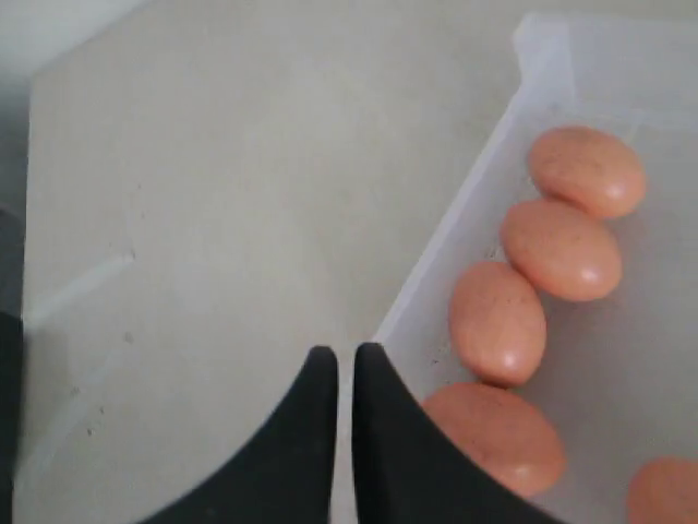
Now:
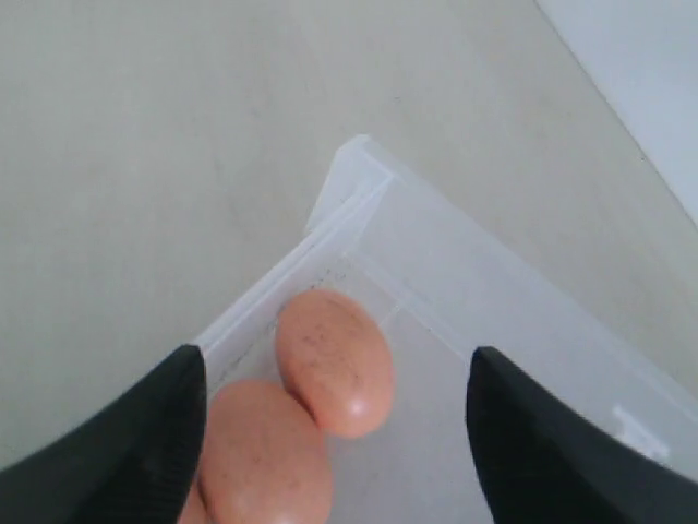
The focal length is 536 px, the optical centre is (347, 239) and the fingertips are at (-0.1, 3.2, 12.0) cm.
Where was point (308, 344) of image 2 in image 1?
[550, 164]
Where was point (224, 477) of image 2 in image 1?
[525, 252]
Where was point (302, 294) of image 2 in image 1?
[537, 138]
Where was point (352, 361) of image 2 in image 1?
[588, 158]
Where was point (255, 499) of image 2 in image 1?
[552, 255]
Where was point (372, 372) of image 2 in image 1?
[610, 160]
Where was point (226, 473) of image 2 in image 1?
[526, 249]
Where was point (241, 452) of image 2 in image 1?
[530, 235]
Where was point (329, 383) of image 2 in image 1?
[579, 180]
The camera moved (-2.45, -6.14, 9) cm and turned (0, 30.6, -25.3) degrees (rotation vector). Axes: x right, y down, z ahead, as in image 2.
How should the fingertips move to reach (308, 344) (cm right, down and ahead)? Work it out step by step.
In image 1: (550, 164)
Lens distortion: small
With the camera's turn undone = (550, 164) rotated by (0, -30.6, 25.3) degrees = (275, 196)
Shift in y = 196 - 344 = -148 px
Pixels from centre = 196 - 239 = -43 px
Depth = (focal length * move down - pixels from centre * move ahead) / shift = (536 * (-6.14) - (-43) * 9) / (-148) = (-3291.04 - (-387)) / (-148) = -2904.04 / (-148) = 19.6 cm
Right of the camera = (x - centre x) * depth / focal length = (308 - 347) * 19.6 / 536 = -1.4 cm
Down from the camera = (y - centre y) * depth / focal length = (344 - 239) * 19.6 / 536 = 3.8 cm
From the fingertips = (right, down, depth) - fingertips = (-1.4, 3.8, 19.6) - (-0.1, 3.2, 12.0) = (-1.3, 0.6, 7.6) cm
If I closed now, would that point be between the fingertips? no
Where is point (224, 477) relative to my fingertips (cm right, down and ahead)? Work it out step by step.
In image 1: (525, 252)
Lens distortion: small
With the camera's turn undone = (525, 252) rotated by (0, -30.6, 25.3) degrees = (218, 262)
Shift in y = 262 - 477 = -215 px
Pixels from centre = 262 - 239 = 23 px
Depth = (focal length * move down - pixels from centre * move ahead) / shift = (536 * (-6.14) - 23 * 9) / (-215) = (-3291.04 - 207) / (-215) = -3498.04 / (-215) = 16.3 cm
Right of the camera = (x - centre x) * depth / focal length = (224 - 347) * 16.3 / 536 = -3.7 cm
Down from the camera = (y - centre y) * depth / focal length = (477 - 239) * 16.3 / 536 = 7.2 cm
From the fingertips = (right, down, depth) - fingertips = (-3.7, 7.2, 16.3) - (-0.1, 3.2, 12.0) = (-3.6, 4.0, 4.3) cm
If I closed now, would that point be between the fingertips? no
